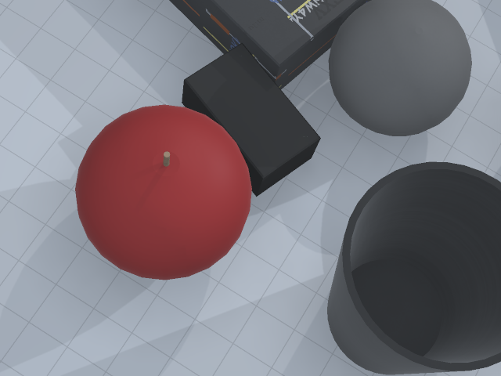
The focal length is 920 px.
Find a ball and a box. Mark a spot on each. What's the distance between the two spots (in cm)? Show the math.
Ball: at (400, 66), depth ≈ 41.1 cm
Box: at (252, 115), depth ≈ 43.4 cm
Difference across the image ≈ 6.9 cm
Depth difference = 43.4 - 41.1 = 2.3 cm
Total distance = √(difference across the image² + depth difference²) = √(6.9² + 2.3²) = 7.3 cm
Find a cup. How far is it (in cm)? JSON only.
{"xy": [421, 273], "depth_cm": 44.2}
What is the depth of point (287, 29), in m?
0.44
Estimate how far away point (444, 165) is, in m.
0.36
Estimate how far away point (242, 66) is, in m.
0.44
